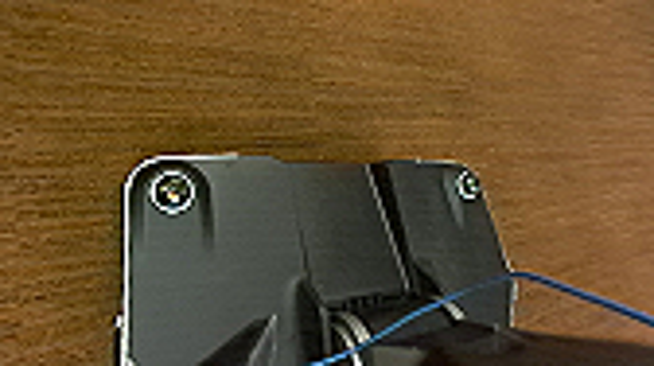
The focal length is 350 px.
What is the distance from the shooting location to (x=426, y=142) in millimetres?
849

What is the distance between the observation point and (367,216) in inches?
25.03

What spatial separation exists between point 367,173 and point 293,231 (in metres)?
0.226

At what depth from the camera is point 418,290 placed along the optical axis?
0.581 m

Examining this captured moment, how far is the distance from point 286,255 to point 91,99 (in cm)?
47.4

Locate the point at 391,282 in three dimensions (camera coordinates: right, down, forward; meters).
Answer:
(0.109, 0.167, 0.596)

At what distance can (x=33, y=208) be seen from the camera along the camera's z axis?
521 mm

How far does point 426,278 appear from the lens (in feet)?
1.934

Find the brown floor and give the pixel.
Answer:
[293, 79]

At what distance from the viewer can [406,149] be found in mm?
800

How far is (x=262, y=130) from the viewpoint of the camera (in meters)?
0.748

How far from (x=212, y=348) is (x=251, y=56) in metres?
0.694

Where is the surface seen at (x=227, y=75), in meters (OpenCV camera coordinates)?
(-0.235, -0.254, 0.838)

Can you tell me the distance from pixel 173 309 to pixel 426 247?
406mm

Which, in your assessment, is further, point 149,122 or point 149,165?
point 149,122

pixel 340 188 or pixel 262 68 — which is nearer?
pixel 340 188

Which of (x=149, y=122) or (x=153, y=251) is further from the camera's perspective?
(x=149, y=122)

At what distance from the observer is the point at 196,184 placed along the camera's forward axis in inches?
19.38
